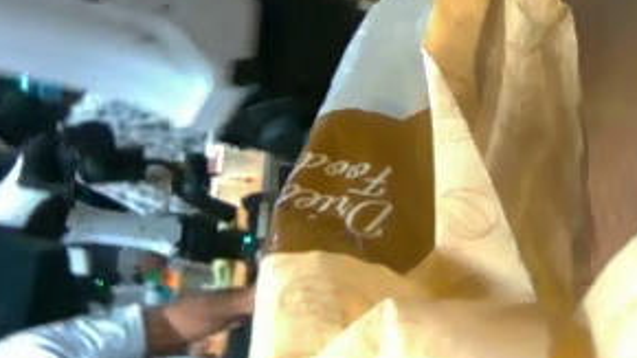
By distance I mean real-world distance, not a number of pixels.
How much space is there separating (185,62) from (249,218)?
1112 millimetres

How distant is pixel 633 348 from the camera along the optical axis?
0.073 m

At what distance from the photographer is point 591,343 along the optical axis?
76 millimetres

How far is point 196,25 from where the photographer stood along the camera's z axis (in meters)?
0.331

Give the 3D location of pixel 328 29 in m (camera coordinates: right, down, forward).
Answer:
(0.006, -0.073, 0.348)

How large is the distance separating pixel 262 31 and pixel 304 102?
0.126 ft

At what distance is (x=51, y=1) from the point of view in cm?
31.5

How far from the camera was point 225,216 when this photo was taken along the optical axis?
1.441 m

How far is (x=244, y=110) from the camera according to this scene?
1.169 feet

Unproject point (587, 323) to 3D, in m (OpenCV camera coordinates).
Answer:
(0.031, 0.017, 0.079)

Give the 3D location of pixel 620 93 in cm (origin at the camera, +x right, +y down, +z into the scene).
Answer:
(14.3, -4.0, 31.8)

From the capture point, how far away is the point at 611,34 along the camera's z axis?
0.332 m

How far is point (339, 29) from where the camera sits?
351 mm

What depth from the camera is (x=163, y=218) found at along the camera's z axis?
1.479m
